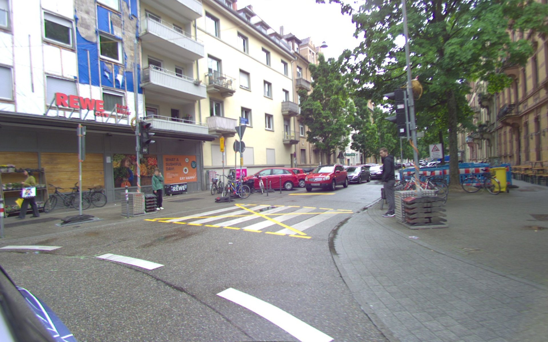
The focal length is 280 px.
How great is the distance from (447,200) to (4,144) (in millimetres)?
15039

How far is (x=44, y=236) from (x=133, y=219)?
2.55 metres

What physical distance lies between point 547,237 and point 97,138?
1636 centimetres

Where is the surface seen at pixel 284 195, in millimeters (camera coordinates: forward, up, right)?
(16884, -1442, 900)

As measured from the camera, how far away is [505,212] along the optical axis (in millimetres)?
7522

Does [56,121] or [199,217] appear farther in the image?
[56,121]

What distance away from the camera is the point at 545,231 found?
5394 mm

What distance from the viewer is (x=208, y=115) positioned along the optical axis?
21140mm

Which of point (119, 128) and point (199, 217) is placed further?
point (119, 128)

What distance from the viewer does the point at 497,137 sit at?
2971 cm

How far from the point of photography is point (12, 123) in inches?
393

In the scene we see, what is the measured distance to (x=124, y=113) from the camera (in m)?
13.4

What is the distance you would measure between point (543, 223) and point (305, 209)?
6244 millimetres

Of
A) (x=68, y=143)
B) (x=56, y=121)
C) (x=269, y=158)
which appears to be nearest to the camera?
(x=56, y=121)

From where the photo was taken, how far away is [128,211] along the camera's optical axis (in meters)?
9.42

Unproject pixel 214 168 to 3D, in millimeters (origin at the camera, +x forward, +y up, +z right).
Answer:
(21350, 107, -4154)

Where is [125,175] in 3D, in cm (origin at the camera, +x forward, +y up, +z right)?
(1529, -31, -774)

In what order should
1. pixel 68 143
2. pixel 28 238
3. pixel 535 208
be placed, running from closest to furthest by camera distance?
pixel 28 238
pixel 535 208
pixel 68 143

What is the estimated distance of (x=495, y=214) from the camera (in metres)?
7.47

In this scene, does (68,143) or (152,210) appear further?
(68,143)

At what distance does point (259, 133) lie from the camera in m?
27.2

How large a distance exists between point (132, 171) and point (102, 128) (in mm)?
3557

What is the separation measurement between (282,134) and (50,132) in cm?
2169
